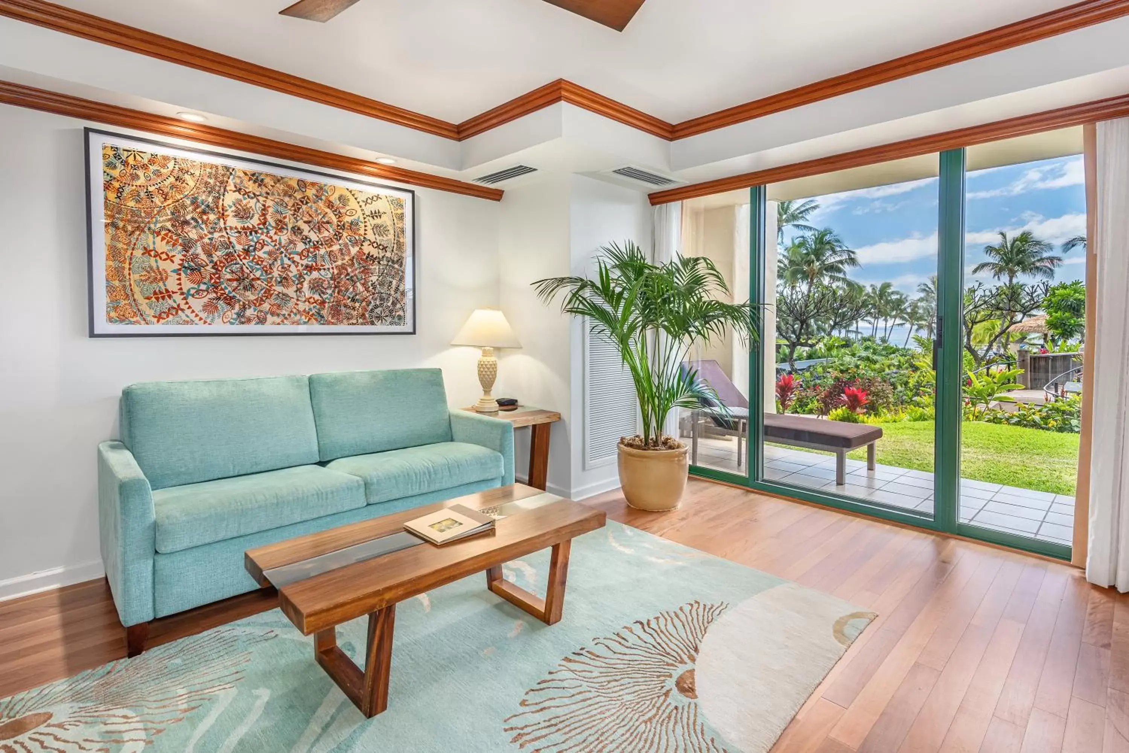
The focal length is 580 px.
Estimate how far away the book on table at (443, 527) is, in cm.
216.2
